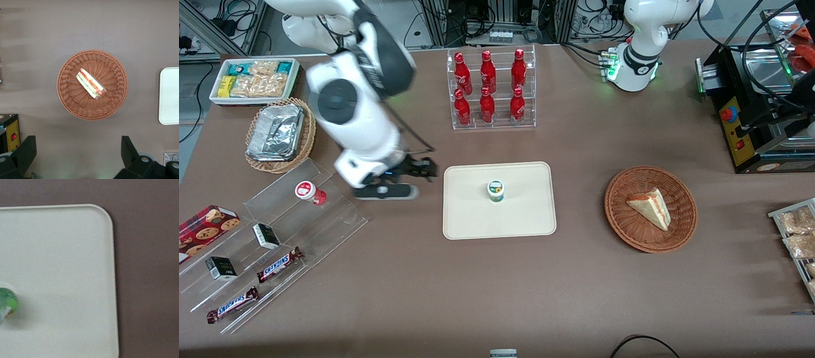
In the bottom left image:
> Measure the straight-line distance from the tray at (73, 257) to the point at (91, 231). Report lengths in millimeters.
50 mm
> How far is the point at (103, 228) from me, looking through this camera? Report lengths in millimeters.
480 mm
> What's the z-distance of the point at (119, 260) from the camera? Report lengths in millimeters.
488 mm
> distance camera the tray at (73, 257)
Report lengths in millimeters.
498 mm
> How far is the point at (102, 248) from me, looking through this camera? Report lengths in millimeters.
486 mm
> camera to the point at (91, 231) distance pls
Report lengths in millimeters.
484 mm
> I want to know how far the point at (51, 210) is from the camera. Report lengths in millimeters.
491 mm
